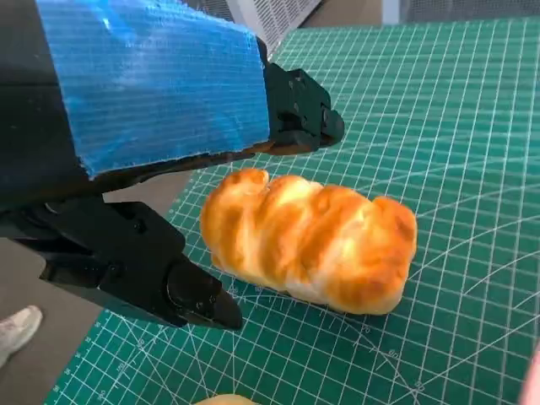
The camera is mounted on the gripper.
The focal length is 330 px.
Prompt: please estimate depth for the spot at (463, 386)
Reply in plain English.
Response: Looks like 136 mm.

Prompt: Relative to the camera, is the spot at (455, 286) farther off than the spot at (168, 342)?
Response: nope

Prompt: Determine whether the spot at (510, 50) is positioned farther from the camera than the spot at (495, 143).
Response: yep

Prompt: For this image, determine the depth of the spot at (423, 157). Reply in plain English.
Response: 205 mm.

